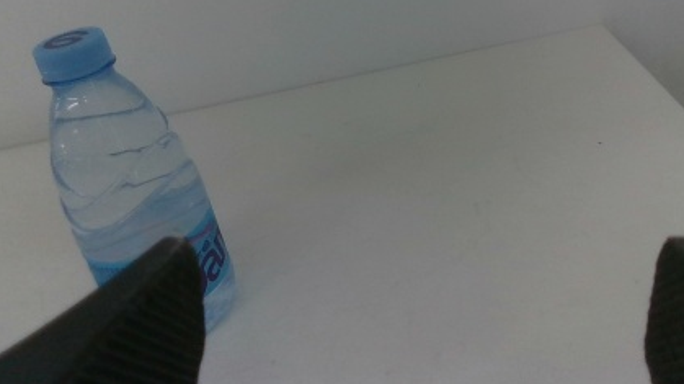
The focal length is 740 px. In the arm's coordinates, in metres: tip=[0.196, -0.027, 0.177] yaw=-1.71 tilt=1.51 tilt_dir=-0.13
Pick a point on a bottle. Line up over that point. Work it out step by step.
Bottle: at (134, 200)
Where the gripper would land: below the picture
Error right in the picture ≈ -0.139 m
Error up in the picture ≈ 0.195 m
Picture right, in the arm's axes = (cos(yaw), sin(yaw)) = (cos(-1.71), sin(-1.71)) = (-0.139, -0.990)
Picture up, in the arm's axes = (-sin(yaw), cos(yaw)) = (0.990, -0.139)
Move = error right × picture right + error up × picture up = -0.139 × (-0.139, -0.990) + 0.195 × (0.990, -0.139) = (0.212, 0.111) m
New position = tip + move = (0.196, -0.027) + (0.212, 0.111) = (0.408, 0.084) m
Distance to move = √(0.212² + 0.111²) = 0.239 m
Lined up to begin with (within 0.02 m)? 0.239 ≥ 0.02, so no
